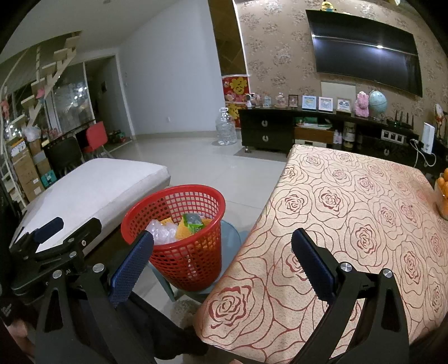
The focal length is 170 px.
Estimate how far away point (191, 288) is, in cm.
32.6
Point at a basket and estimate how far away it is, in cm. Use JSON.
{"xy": [189, 263], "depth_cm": 27.1}
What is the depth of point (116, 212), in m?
0.465
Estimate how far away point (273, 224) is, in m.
0.332
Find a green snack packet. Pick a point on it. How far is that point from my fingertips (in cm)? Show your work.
Where the fingertips would meet: at (224, 232), depth ~ 12.9 cm
Green snack packet: at (192, 220), depth ~ 27.5 cm
Ahead = object depth - fingertip depth = 27.5 - 12.9 = 14.6 cm
Right of the fingertips ~ -5.1 cm
Down from the fingertips ~ 2.2 cm
Straight-line distance = sqrt(ahead**2 + right**2 + down**2) = sqrt(14.6**2 + (-5.1)**2 + 2.2**2) = 15.6 cm
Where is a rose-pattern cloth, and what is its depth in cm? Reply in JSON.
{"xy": [329, 188], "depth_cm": 40.0}
